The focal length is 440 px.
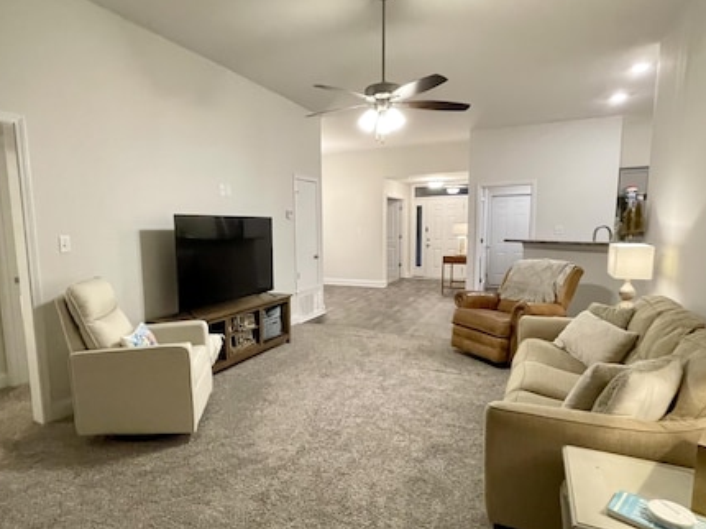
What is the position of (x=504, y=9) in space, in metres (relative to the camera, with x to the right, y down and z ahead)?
(1.10, -1.87, 3.47)

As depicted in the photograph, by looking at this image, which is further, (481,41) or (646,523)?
(481,41)

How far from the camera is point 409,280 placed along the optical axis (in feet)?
33.8

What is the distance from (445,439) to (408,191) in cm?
836

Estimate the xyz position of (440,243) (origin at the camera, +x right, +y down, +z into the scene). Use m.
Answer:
(2.02, -0.45, 10.73)

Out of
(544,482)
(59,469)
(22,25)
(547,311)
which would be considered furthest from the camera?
(547,311)

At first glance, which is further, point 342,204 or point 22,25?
point 342,204

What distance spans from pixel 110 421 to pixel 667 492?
262 centimetres

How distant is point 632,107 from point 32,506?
769 centimetres

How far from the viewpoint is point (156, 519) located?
6.18 feet

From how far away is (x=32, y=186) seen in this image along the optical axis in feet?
8.91

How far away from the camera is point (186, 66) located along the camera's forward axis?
401 centimetres

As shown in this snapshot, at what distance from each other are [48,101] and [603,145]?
705 cm

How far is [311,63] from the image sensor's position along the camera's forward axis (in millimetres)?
4444

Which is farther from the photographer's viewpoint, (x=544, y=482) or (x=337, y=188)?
(x=337, y=188)

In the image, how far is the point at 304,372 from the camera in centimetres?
388

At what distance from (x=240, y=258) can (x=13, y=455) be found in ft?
7.94

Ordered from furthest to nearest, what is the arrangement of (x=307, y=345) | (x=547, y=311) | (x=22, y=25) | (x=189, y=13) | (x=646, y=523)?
(x=307, y=345) > (x=547, y=311) > (x=189, y=13) > (x=22, y=25) > (x=646, y=523)

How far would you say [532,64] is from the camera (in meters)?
4.67

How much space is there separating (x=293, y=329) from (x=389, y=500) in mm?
3457

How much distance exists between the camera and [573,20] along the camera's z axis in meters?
3.72

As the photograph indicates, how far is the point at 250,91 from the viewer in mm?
4905

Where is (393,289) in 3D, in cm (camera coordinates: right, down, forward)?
(75, 53, 882)
